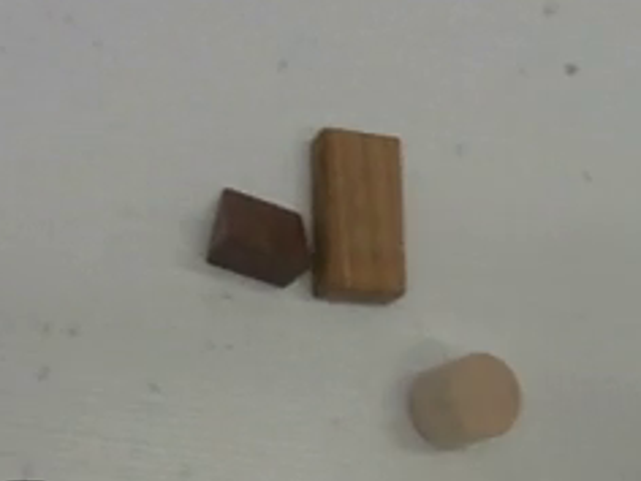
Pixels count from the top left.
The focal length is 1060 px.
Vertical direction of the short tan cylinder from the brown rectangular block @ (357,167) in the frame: down
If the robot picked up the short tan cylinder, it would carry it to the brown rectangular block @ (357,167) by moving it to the left in the frame.
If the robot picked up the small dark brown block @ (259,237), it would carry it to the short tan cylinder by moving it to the right in the frame.
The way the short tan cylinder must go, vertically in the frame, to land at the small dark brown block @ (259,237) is up.
